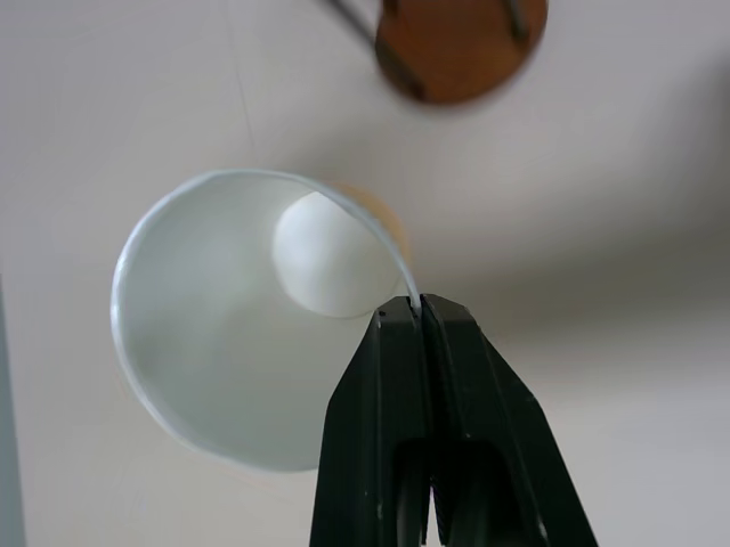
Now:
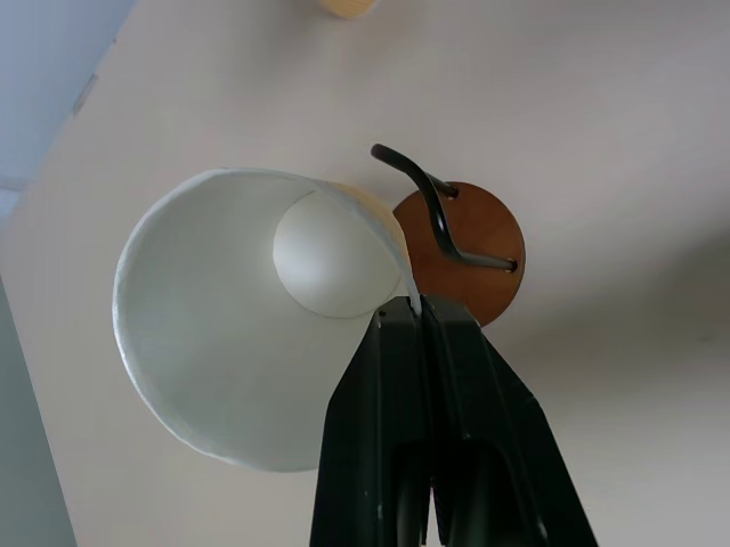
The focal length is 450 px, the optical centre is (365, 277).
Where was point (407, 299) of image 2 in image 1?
on the gripper
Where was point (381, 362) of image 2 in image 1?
on the gripper
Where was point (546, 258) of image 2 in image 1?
[569, 50]
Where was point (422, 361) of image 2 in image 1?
on the gripper
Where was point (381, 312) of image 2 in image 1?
on the gripper
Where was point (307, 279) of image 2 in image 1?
moved
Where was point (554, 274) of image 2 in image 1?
[570, 70]
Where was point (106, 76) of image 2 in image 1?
out of view
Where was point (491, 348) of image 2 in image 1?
on the gripper
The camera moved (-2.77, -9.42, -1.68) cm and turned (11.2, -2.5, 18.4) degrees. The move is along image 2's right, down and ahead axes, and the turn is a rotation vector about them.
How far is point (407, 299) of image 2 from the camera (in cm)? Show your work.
Match in image 1: it moves with the camera, so can't triangulate
Depth ~ 9.6 cm
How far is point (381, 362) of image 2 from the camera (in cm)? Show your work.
Match in image 1: it moves with the camera, so can't triangulate
Depth ~ 6.8 cm
